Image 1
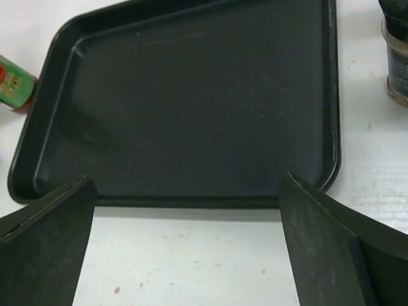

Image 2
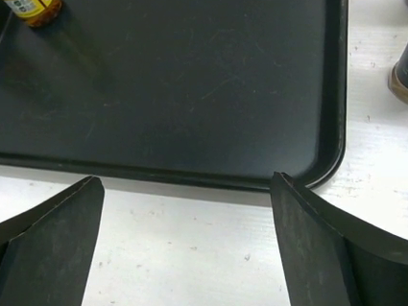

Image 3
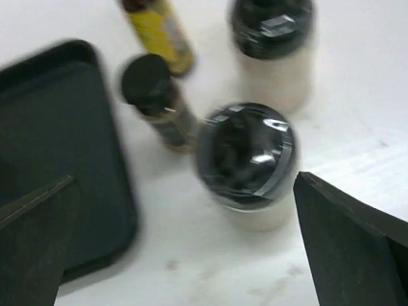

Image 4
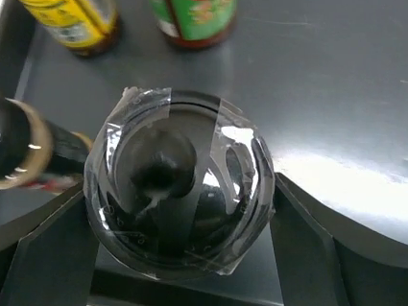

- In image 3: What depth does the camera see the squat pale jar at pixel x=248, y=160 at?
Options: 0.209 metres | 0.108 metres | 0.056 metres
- 0.209 metres
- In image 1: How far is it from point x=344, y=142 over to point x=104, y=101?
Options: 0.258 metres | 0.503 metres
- 0.258 metres
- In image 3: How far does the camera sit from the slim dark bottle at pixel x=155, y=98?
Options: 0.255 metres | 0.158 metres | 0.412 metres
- 0.255 metres
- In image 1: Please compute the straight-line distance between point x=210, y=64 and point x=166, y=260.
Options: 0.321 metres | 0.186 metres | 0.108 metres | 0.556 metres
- 0.186 metres
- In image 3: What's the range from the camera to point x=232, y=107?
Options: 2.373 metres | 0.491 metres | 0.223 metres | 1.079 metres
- 0.223 metres
